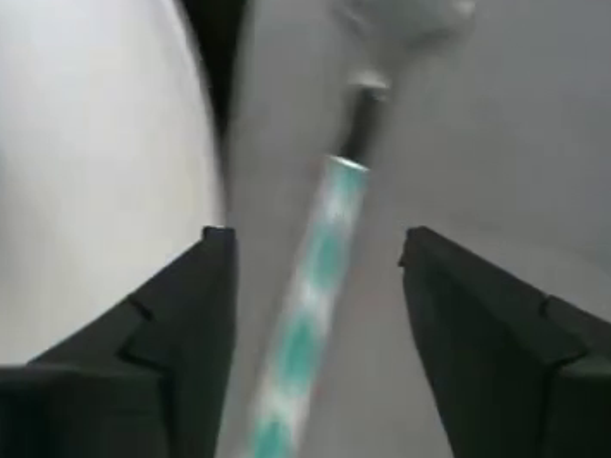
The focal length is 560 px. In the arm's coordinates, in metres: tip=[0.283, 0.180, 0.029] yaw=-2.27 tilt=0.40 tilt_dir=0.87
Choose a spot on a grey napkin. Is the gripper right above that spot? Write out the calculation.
Grey napkin: pixel (591, 114)
Going straight down, the gripper lands at: (377, 188)
Error right in the picture ≈ 0.044 m
Error up in the picture ≈ 0.024 m
Picture right, in the arm's axes = (cos(yaw), sin(yaw)) = (cos(-2.27), sin(-2.27)) = (-0.644, -0.765)
Picture up, in the arm's axes = (-sin(yaw), cos(yaw)) = (0.765, -0.644)
Move = error right * picture right + error up * picture up = 0.044 * (-0.644, -0.765) + 0.024 * (0.765, -0.644) = (-0.010, -0.049) m
New position = tip + move = (0.283, 0.180) + (-0.010, -0.049) = (0.273, 0.131) m
Length of the move = sqrt((-0.010)^2 + (-0.049)^2) = 0.050 m
Lined up (within 0.02 m)? 0.050 >= 0.02, so no
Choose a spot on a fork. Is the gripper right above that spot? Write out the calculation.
Fork: pixel (326, 231)
Going straight down, the gripper lands at: (377, 188)
Error right in the picture ≈ -0.013 m
Error up in the picture ≈ -0.015 m
Picture right, in the arm's axes = (cos(yaw), sin(yaw)) = (cos(-2.27), sin(-2.27)) = (-0.644, -0.765)
Picture up, in the arm's axes = (-sin(yaw), cos(yaw)) = (0.765, -0.644)
Move = error right * picture right + error up * picture up = -0.013 * (-0.644, -0.765) + (-0.015) * (0.765, -0.644) = (-0.003, 0.020) m
New position = tip + move = (0.283, 0.180) + (-0.003, 0.020) = (0.280, 0.200) m
Length of the move = sqrt((-0.003)^2 + 0.020^2) = 0.02022 m
Lined up (within 0.02 m)? 0.02022 >= 0.02, so no
